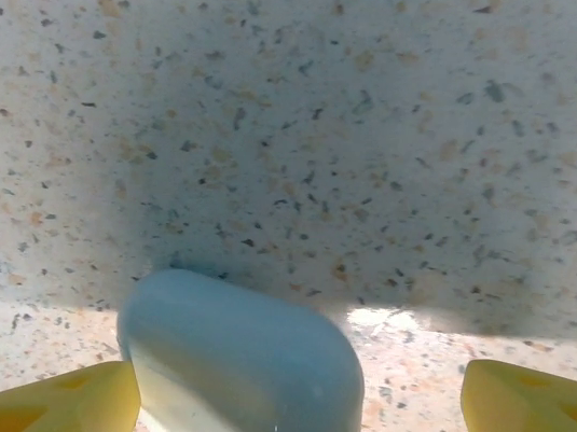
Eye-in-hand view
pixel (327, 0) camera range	86mm
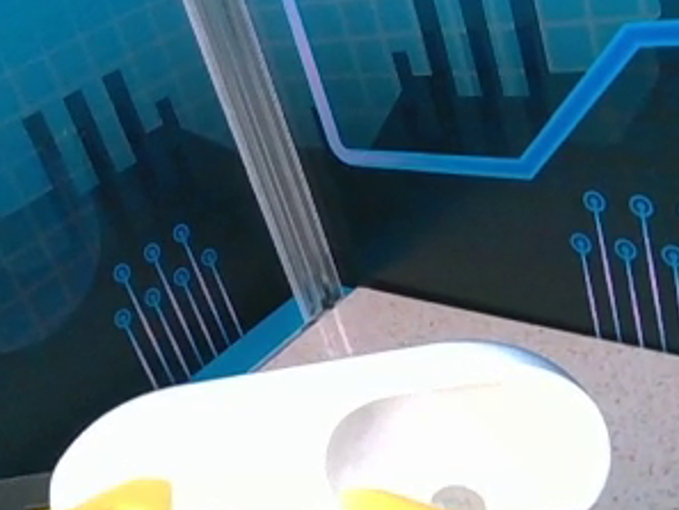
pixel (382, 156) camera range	827mm
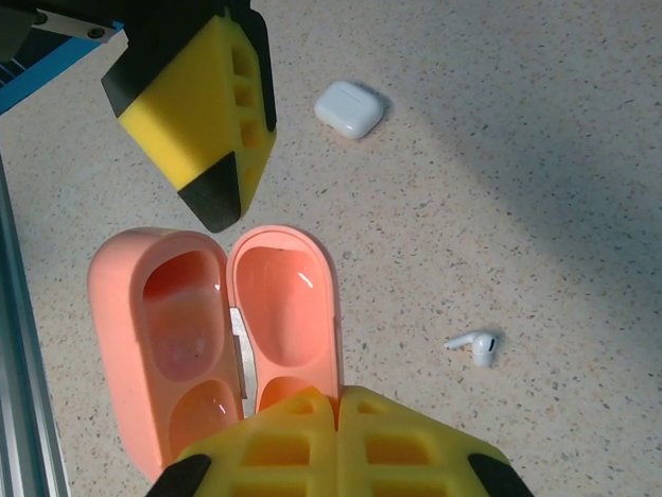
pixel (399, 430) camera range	70mm
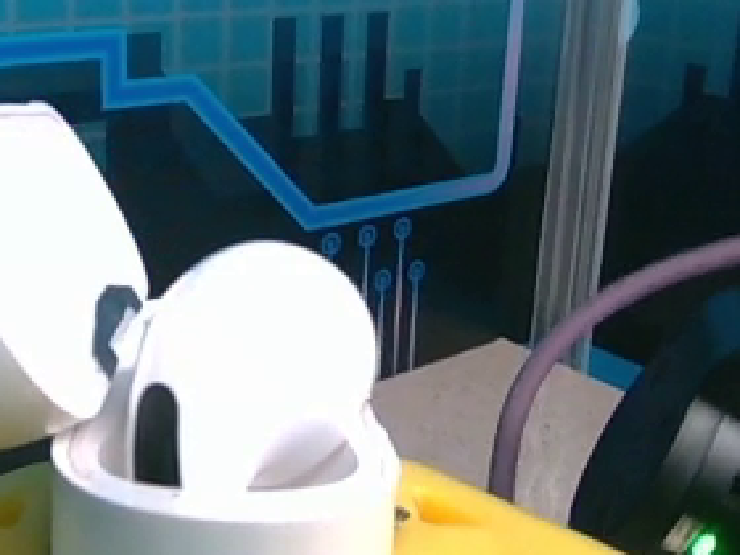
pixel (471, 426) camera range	793mm
